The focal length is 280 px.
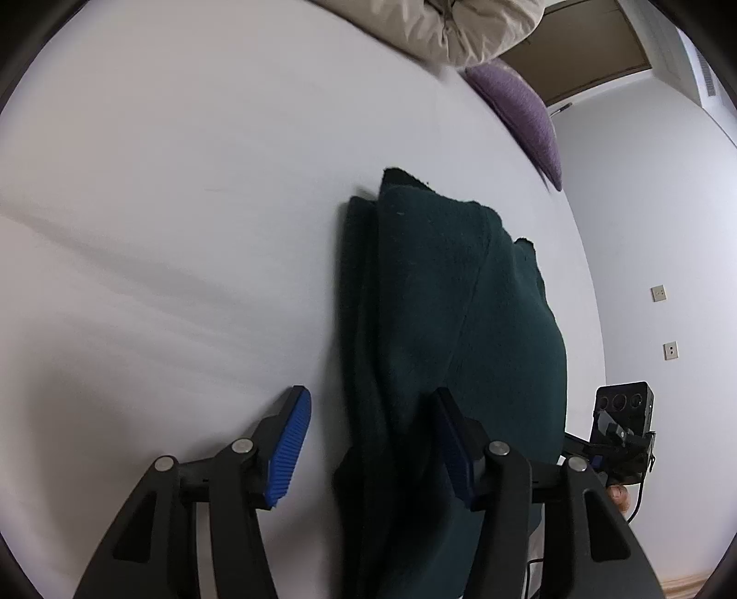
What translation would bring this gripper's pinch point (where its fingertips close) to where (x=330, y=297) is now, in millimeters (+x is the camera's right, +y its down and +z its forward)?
(-18, -46, 3)

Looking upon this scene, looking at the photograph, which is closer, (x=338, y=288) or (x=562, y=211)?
(x=338, y=288)

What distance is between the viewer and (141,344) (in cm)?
7.9

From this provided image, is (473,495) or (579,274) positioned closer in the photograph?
(473,495)

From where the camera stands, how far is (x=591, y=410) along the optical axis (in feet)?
1.56

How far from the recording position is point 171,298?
8.9 cm

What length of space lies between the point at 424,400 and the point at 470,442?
0.04 meters

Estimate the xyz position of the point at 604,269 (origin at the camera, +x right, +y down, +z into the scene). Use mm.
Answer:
(1504, -324, 1315)

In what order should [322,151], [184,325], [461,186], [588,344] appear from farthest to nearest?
[588,344]
[461,186]
[322,151]
[184,325]

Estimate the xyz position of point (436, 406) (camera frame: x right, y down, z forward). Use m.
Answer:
(0.027, 0.034, 0.108)

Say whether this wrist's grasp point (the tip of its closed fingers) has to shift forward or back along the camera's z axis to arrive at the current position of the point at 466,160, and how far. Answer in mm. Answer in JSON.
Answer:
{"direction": "forward", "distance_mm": 149}

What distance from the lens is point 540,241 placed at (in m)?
0.40

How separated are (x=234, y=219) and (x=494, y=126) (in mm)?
600

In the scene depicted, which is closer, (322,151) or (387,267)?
(387,267)

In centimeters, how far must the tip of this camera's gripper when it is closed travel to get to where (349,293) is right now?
5.0

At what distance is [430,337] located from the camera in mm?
122

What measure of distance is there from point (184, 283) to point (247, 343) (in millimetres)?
35

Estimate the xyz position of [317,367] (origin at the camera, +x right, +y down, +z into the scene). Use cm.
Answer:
(-2.2, 2.0, 12.2)

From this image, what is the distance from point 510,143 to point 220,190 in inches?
25.40

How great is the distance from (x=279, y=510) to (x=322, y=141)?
0.657ft

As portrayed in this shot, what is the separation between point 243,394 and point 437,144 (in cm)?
28.2

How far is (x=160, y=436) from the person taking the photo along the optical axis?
0.248 ft

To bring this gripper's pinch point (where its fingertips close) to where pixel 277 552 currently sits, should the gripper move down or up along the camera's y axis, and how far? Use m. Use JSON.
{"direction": "down", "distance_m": 0.065}

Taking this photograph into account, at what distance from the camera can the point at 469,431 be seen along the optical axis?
0.09 meters

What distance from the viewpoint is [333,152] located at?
0.15 m

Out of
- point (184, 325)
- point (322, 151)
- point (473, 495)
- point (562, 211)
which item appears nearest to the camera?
point (473, 495)

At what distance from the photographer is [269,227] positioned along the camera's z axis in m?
0.12
